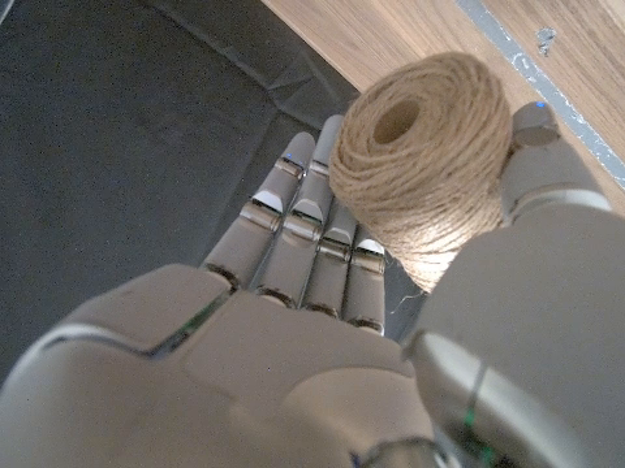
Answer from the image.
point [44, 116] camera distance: 19 inches.
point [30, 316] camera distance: 20 inches.
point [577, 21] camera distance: 8 inches.
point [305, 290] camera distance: 4 inches.
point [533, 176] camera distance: 3 inches.
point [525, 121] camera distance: 3 inches.
